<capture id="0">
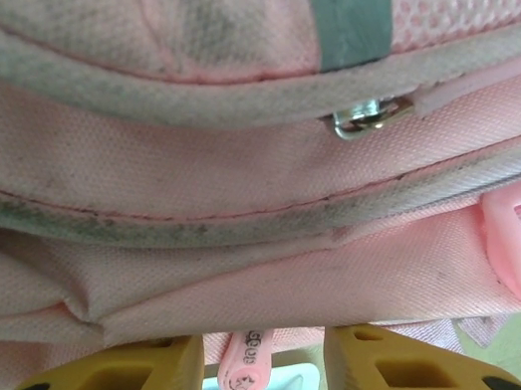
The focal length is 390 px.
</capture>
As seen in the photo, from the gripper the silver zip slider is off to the right.
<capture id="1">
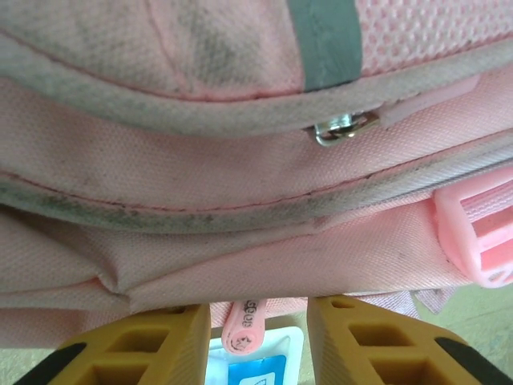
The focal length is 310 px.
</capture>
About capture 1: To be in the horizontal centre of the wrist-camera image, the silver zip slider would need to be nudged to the left.
